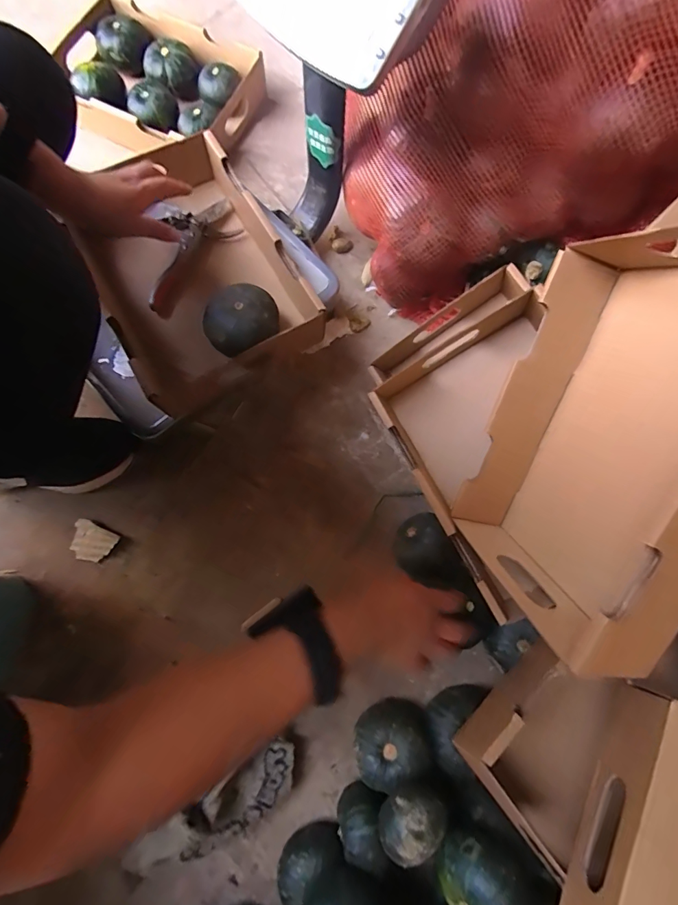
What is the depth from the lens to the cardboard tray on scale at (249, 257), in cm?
51.6
